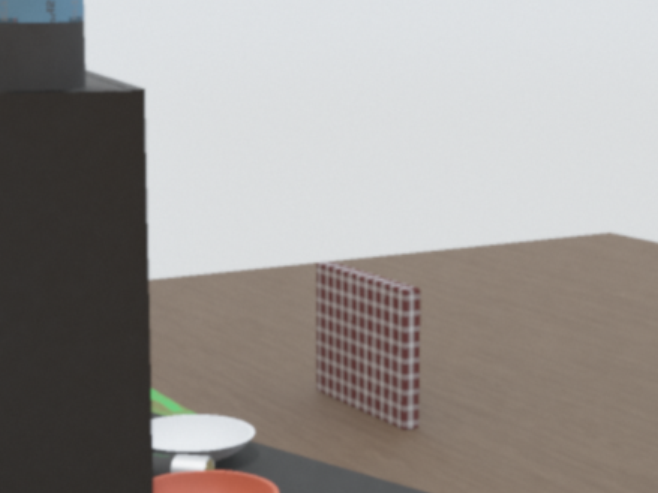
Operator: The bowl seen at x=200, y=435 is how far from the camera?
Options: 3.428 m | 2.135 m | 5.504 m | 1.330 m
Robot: 1.330 m
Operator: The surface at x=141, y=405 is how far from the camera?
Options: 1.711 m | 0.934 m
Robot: 0.934 m
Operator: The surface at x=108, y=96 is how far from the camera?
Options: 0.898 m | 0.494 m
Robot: 0.898 m
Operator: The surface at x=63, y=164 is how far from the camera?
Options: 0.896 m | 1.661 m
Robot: 0.896 m
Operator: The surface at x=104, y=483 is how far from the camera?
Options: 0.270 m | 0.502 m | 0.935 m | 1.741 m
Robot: 0.935 m
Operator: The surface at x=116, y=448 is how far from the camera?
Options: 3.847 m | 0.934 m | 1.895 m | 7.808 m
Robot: 0.934 m
